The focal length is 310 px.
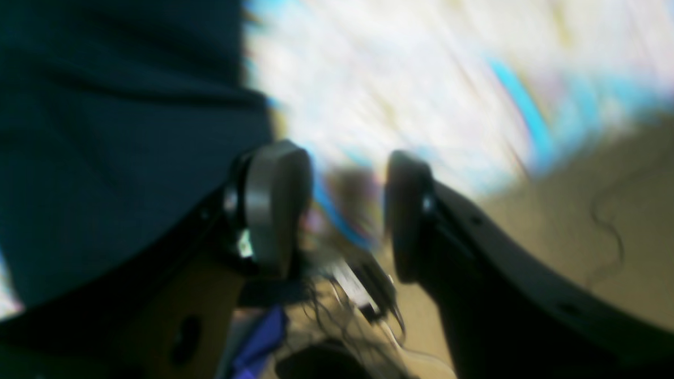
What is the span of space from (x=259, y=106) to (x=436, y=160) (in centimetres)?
7.3

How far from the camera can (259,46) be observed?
0.397 ft

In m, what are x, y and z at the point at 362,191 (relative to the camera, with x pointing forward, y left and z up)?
(0.126, -0.010, -0.001)

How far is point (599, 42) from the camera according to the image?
98 millimetres

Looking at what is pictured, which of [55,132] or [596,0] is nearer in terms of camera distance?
[596,0]

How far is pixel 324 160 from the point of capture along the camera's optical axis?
126 mm

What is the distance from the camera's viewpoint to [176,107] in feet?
0.417

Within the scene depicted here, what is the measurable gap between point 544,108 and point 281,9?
10.0cm

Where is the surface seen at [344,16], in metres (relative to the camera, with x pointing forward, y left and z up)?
(0.112, -0.003, 0.063)

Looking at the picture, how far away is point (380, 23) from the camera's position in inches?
4.34

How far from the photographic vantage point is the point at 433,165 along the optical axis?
4.62 inches

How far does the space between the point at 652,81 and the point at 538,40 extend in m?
0.037

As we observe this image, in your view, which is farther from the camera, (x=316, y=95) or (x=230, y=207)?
(x=316, y=95)

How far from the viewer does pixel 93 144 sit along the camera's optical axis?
0.457 ft

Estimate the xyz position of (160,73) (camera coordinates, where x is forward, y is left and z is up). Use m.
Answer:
(0.124, 0.071, 0.047)

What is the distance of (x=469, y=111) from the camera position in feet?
0.363

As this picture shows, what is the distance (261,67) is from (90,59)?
0.242ft

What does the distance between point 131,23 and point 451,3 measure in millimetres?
121

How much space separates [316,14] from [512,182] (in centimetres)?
9.4

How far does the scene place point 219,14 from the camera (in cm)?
12.2

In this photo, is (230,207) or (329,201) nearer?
(230,207)
